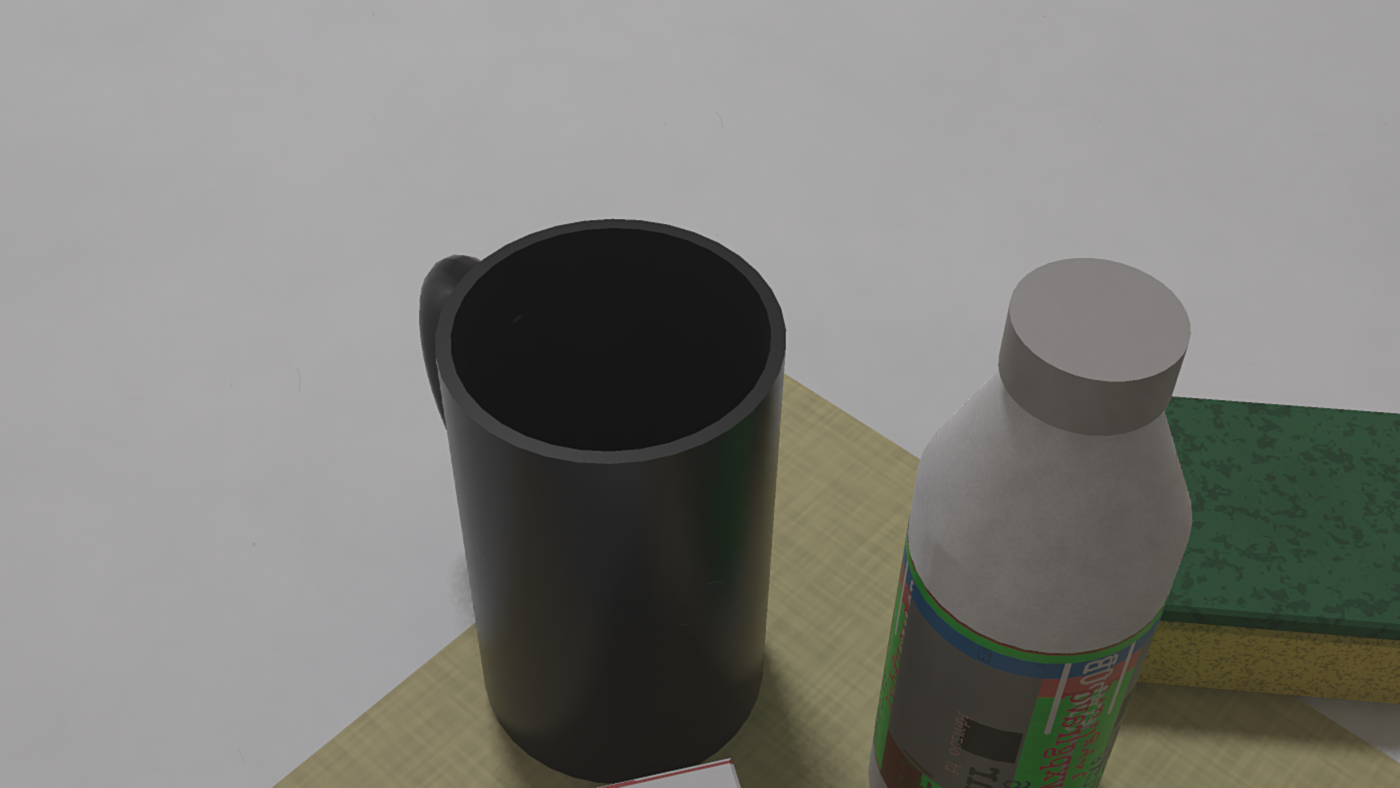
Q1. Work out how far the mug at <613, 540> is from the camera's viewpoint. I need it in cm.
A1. around 31.1 cm

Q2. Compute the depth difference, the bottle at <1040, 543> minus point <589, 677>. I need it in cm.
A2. around -6.4 cm

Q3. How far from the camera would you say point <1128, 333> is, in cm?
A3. around 26.8 cm

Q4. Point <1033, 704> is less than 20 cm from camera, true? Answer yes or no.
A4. no

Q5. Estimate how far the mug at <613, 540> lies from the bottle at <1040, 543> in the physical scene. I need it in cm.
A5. around 8.2 cm

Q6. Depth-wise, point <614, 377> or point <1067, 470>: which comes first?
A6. point <1067, 470>

